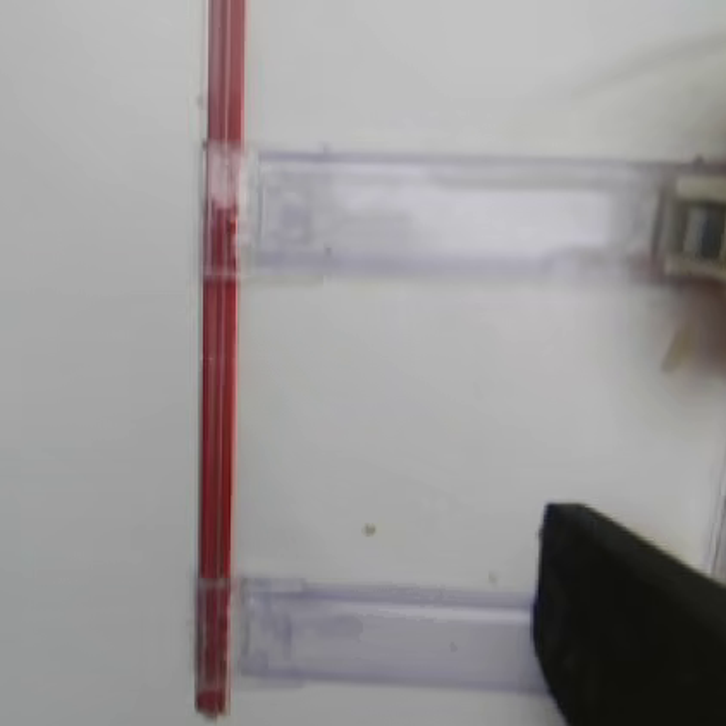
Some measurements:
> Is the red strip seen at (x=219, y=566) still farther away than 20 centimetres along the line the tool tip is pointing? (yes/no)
No.
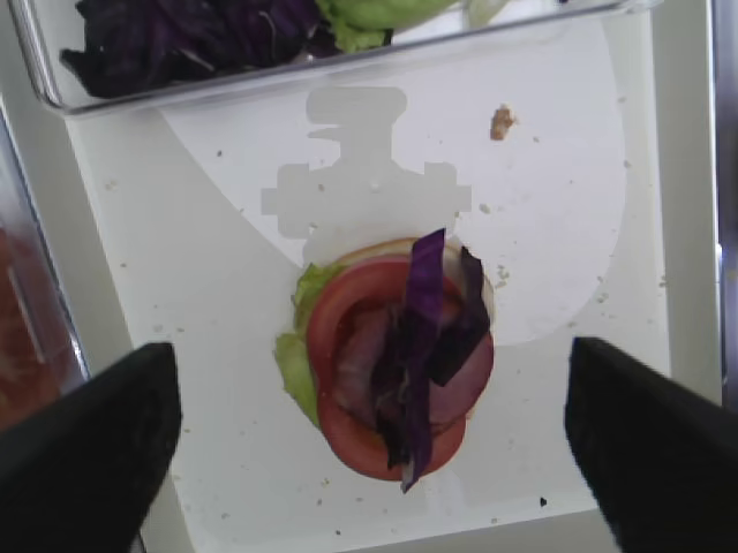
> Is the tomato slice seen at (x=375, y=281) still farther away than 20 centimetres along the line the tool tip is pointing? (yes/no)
No.
